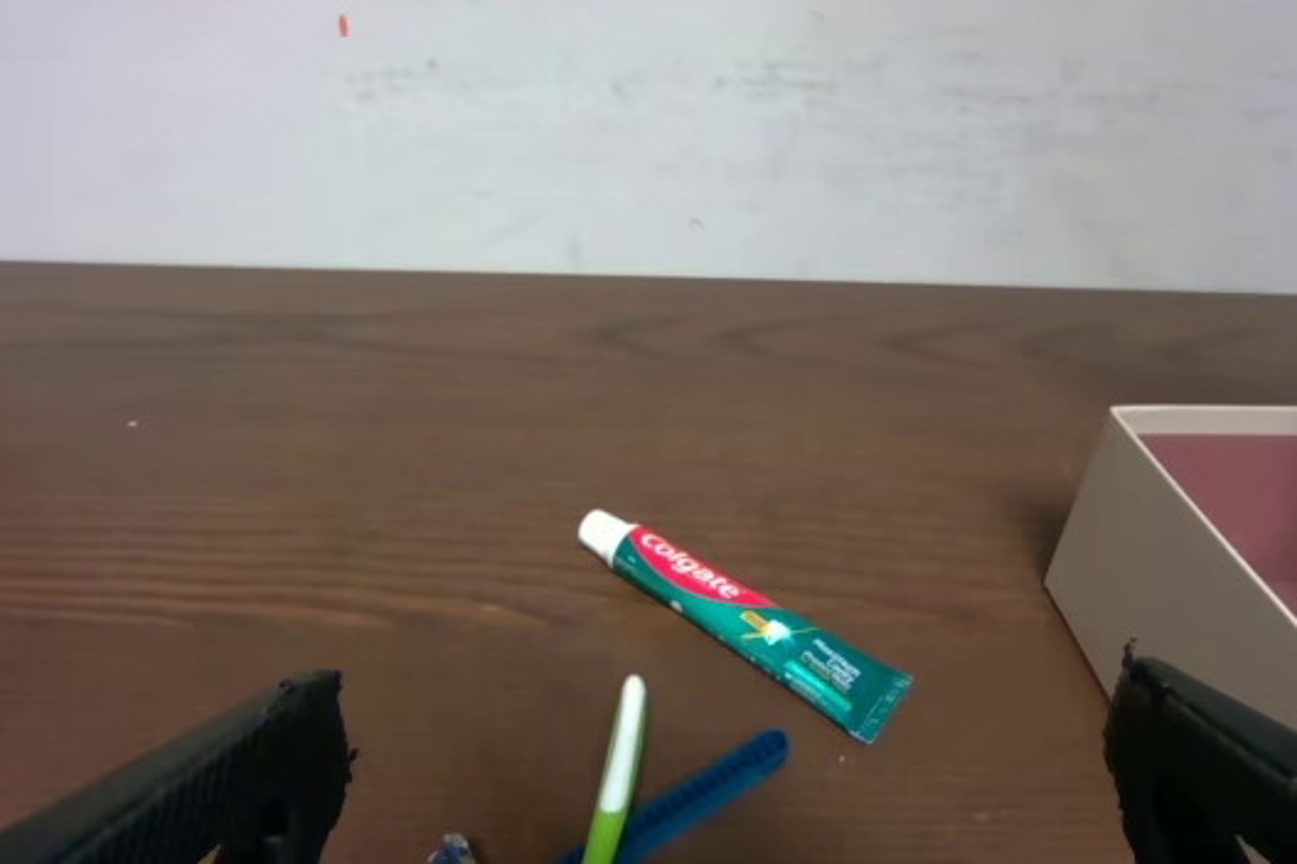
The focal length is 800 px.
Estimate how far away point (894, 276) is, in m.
0.616
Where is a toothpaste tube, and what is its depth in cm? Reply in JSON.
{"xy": [813, 663], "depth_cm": 28.9}
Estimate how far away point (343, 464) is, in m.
0.396
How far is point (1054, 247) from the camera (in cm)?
61.0
